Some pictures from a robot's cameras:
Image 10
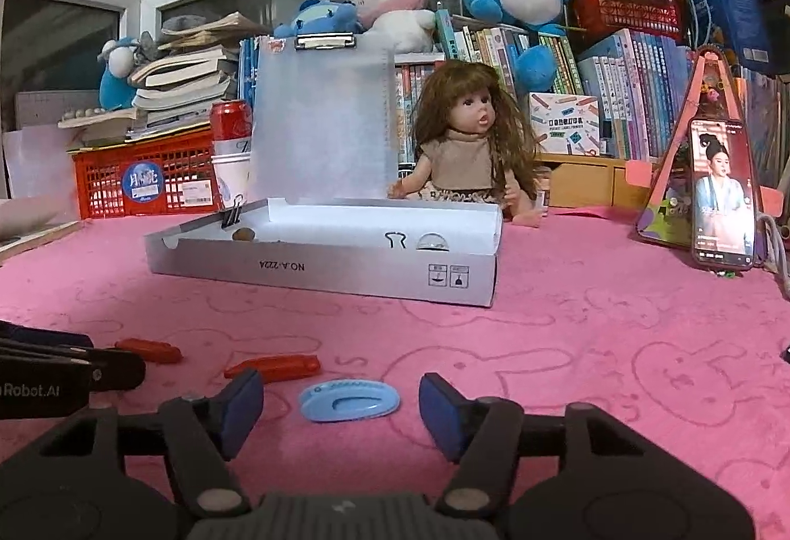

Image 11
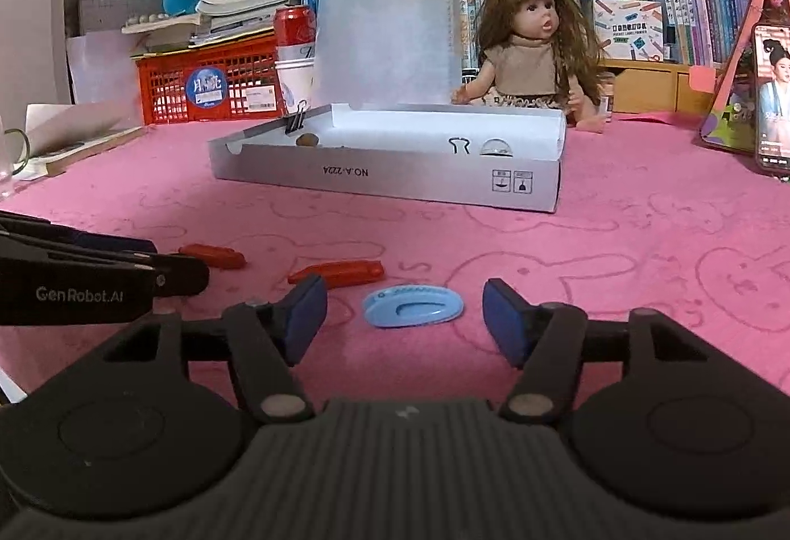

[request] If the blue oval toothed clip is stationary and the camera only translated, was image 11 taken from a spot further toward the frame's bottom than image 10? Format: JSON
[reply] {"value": "yes"}
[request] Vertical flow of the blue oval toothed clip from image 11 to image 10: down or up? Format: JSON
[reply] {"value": "down"}
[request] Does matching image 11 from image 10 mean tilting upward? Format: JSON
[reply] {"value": "no"}
